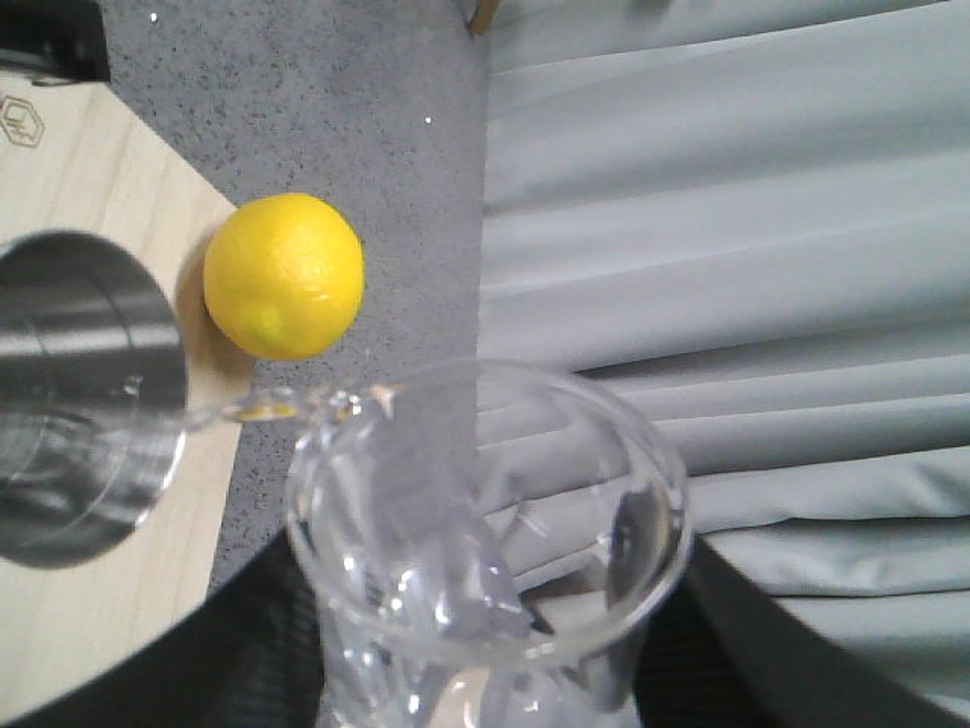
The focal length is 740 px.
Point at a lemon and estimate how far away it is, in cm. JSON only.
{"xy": [284, 261], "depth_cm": 29.0}
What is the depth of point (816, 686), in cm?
6.8
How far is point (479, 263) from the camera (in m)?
0.728
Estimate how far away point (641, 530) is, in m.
0.103
